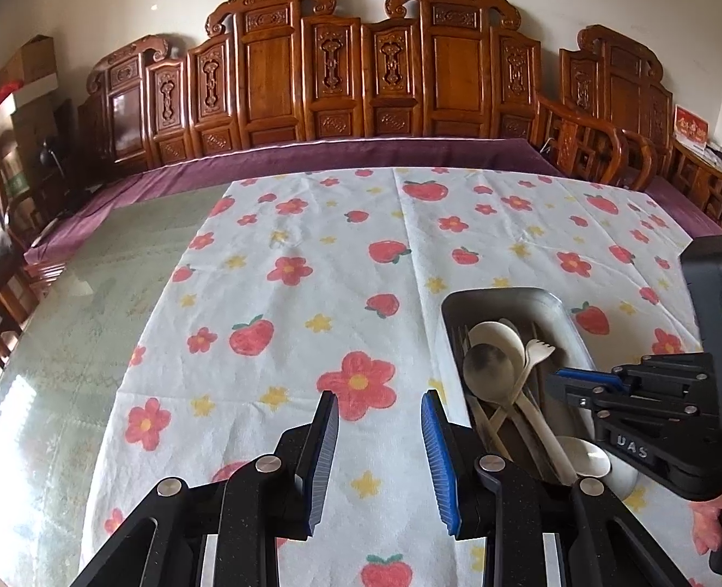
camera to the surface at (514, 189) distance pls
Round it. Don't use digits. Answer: Twenty-two inches.
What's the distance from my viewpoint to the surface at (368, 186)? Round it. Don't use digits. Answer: Twenty-three inches.
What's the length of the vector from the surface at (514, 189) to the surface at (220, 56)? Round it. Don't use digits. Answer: Forty-eight inches.
